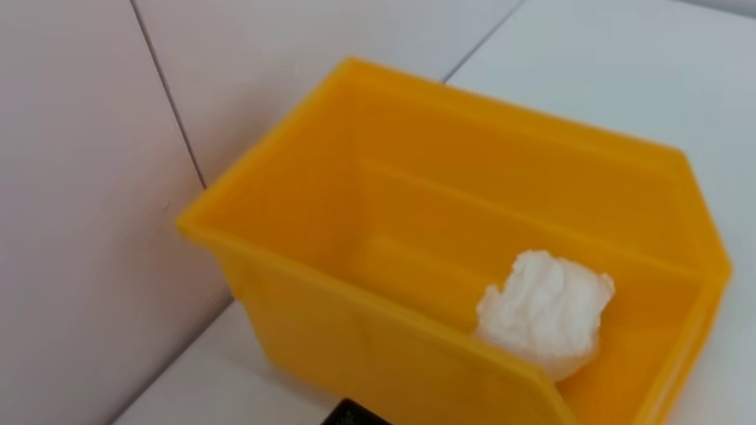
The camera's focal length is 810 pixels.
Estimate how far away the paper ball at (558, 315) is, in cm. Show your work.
Real span ≈ 5.2 cm
Edges: (503, 284), (597, 337)
Apparent span = √((597 − 503)² + (337 − 284)²) = 108 px
Depth = focal length × real span / apparent span = 810 × 5.2 / 108 = 39.0 cm
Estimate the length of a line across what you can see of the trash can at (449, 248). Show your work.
Real span ≈ 23.0 cm
Edges: (250, 151), (692, 366)
Apparent span = √((692 − 250)² + (366 − 151)²) = 492 px
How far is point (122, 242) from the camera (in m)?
0.402
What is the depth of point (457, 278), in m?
0.470
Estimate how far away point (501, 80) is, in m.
0.589
